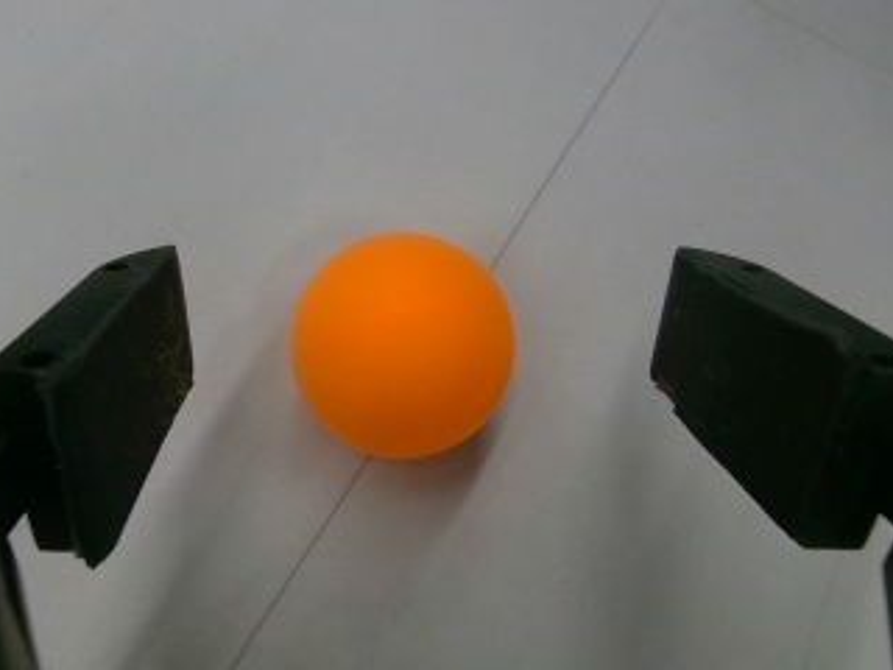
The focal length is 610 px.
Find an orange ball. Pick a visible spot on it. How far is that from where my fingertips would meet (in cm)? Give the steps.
Where the fingertips would meet: pixel (411, 309), depth ≈ 10.8 cm
Orange ball: pixel (403, 341), depth ≈ 9.3 cm
Ahead = object depth - fingertip depth = 9.3 - 10.8 = -1.5 cm
Right of the fingertips ≈ -0.2 cm
Down from the fingertips ≈ 0.6 cm
Total distance = √(ahead² + right² + down²) = √((-1.5)² + (-0.2)² + 0.6²) = 1.6 cm
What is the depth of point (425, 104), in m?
0.151
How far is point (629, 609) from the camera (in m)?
0.116
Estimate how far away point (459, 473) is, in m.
0.122
